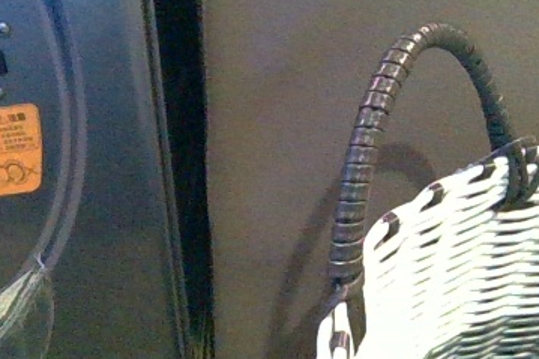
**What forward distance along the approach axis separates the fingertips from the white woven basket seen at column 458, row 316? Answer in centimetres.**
17.8 centimetres

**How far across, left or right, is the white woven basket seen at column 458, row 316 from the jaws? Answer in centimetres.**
right: 12.5 centimetres

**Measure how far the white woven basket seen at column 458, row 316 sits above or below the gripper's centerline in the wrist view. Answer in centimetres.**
down: 19.7 centimetres

